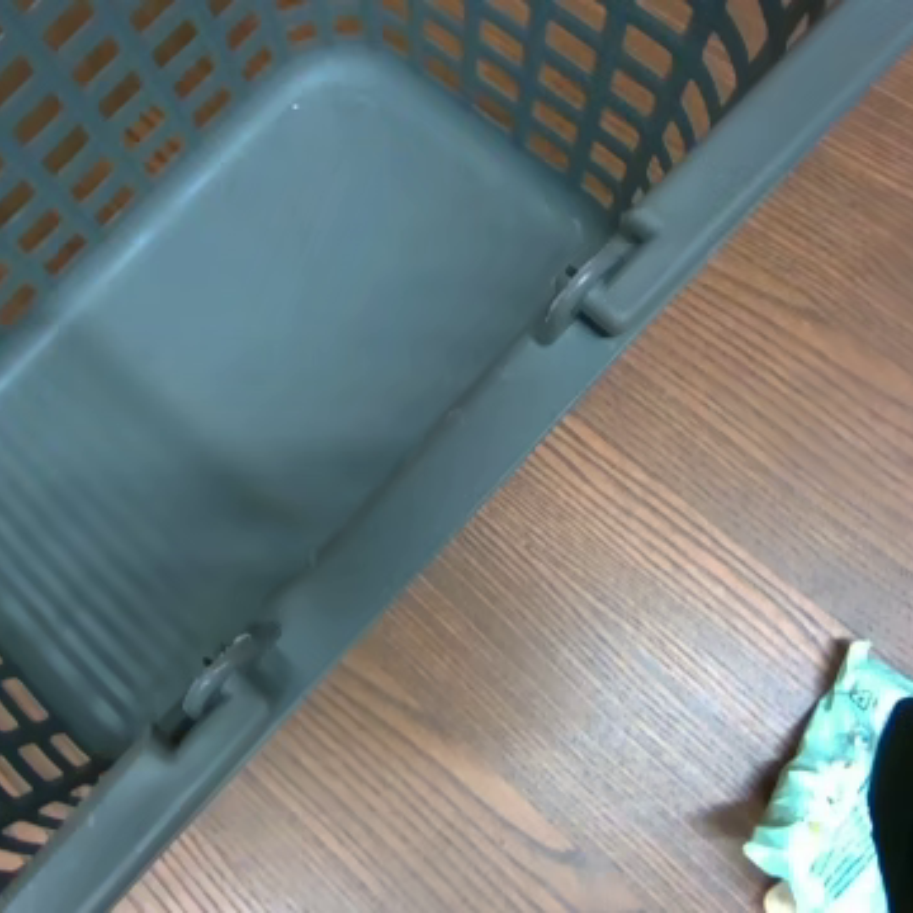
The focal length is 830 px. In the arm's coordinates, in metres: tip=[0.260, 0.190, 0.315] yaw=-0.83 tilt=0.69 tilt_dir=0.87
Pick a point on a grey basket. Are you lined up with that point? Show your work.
Grey basket: pixel (105, 303)
Going straight down, the gripper lands at: (453, 677)
Offset right in the image ~ -0.187 m
Offset up in the image ~ 0.197 m
Image right, in the arm's axes = (cos(yaw), sin(yaw)) = (cos(-0.83), sin(-0.83)) = (0.675, -0.738)
Image up, in the arm's axes = (-sin(yaw), cos(yaw)) = (0.738, 0.675)
Move = offset right * image right + offset up * image up = -0.187 * (0.675, -0.738) + 0.197 * (0.738, 0.675) = (0.019, 0.271) m
New position = tip + move = (0.260, 0.190) + (0.019, 0.271) = (0.279, 0.461) m
Distance to move = sqrt(0.019**2 + 0.271**2) = 0.272 m
Lined up (within 0.02 m)? 0.272 >= 0.02, so no
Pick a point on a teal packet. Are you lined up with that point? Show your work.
Teal packet: pixel (807, 848)
Going straight down, the gripper lands at: (453, 677)
Offset right in the image ~ 0.155 m
Offset up in the image ~ -0.072 m
Image right, in the arm's axes = (cos(yaw), sin(yaw)) = (cos(-0.83), sin(-0.83)) = (0.675, -0.738)
Image up, in the arm's axes = (-sin(yaw), cos(yaw)) = (0.738, 0.675)
Move = offset right * image right + offset up * image up = 0.155 * (0.675, -0.738) + (-0.072) * (0.738, 0.675) = (0.051, -0.163) m
New position = tip + move = (0.260, 0.190) + (0.051, -0.163) = (0.311, 0.027) m
Distance to move = sqrt(0.051**2 + (-0.163)**2) = 0.171 m
Lined up (within 0.02 m)? 0.171 >= 0.02, so no
